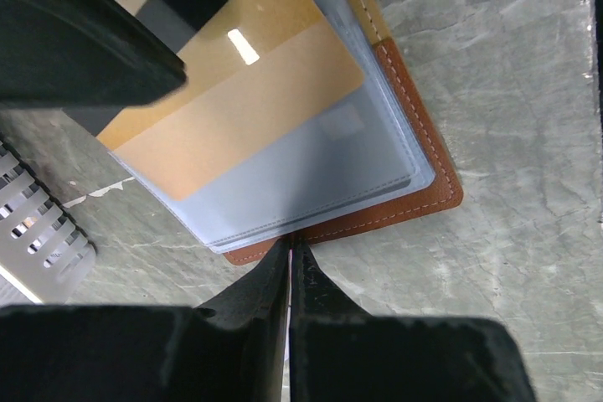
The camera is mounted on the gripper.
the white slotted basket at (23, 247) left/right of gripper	Left
